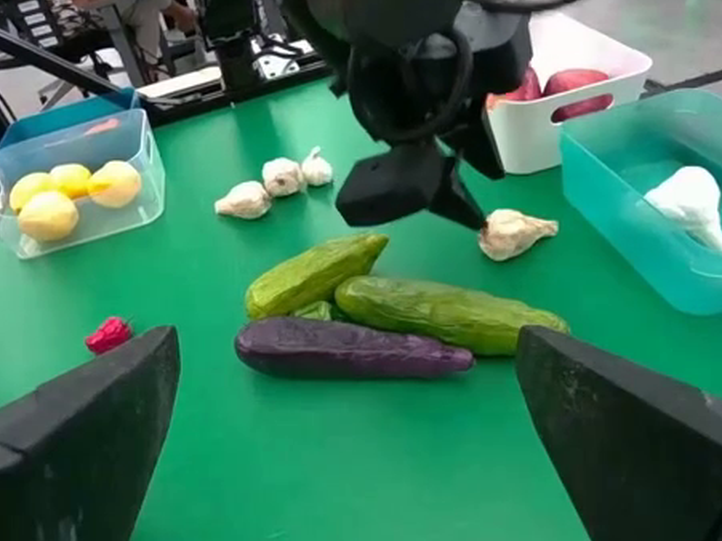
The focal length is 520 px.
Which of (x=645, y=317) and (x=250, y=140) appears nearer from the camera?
(x=645, y=317)

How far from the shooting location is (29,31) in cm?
229.9

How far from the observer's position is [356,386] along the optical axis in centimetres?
38.5

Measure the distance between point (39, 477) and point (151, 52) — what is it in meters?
2.795

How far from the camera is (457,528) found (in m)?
0.303

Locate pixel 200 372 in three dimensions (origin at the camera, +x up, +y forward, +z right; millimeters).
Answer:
(-83, 414, -131)

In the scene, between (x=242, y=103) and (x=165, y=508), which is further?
(x=242, y=103)

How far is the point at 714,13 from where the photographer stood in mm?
3026

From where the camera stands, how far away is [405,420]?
14.14 inches

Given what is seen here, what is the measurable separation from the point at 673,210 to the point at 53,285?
0.580 meters

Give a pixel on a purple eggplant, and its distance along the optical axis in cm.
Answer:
[348,349], 37.2 cm

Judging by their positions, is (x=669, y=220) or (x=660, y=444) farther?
(x=669, y=220)

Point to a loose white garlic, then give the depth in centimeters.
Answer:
[516,231], 44.7 centimeters

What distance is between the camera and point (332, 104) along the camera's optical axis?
73.9 cm

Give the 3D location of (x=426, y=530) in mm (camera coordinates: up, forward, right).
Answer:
(-149, 305, 36)

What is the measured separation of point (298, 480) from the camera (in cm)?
33.7

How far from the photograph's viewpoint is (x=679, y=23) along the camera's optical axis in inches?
118.78

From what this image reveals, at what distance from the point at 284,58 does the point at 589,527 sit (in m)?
0.863

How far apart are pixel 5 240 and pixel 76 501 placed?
636mm
